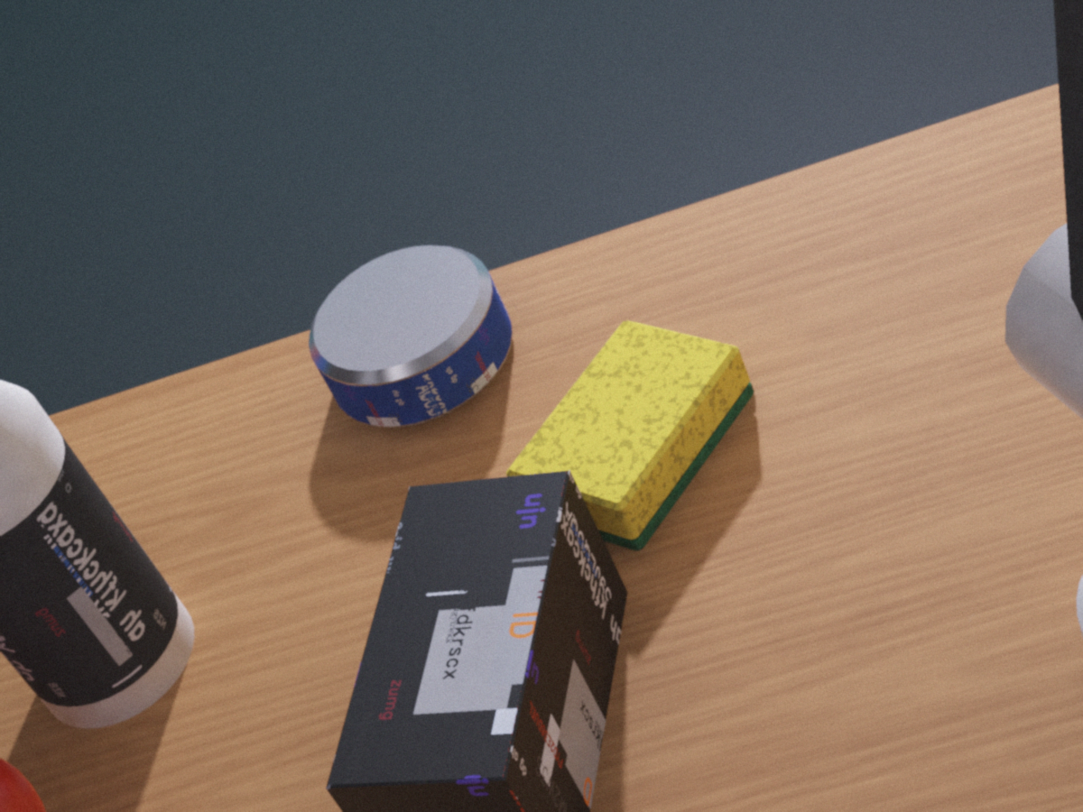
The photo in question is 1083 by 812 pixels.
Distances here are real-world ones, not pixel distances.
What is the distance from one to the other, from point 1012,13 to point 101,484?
1.516 meters

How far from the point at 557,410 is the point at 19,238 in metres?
1.847

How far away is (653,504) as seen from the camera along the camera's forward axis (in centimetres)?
76.0

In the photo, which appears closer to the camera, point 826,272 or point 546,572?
point 546,572

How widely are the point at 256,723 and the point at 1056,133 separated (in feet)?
1.362

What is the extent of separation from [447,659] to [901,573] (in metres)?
0.171

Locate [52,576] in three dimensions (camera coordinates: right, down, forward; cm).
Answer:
(-18.1, 6.3, 73.6)

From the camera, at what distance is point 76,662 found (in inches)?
30.05

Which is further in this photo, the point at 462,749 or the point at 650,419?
the point at 650,419

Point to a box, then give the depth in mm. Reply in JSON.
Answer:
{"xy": [485, 655], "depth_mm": 654}

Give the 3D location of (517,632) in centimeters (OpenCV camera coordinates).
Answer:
(-0.8, 7.5, 65.6)

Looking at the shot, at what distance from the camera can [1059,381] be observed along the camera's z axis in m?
0.552

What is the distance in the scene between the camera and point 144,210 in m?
2.452

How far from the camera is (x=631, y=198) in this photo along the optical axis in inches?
84.63

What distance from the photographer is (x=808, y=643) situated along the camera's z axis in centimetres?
70.5

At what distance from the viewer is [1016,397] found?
0.753 metres

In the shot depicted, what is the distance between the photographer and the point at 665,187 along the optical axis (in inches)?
84.42

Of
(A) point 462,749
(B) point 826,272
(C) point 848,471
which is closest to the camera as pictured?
(A) point 462,749
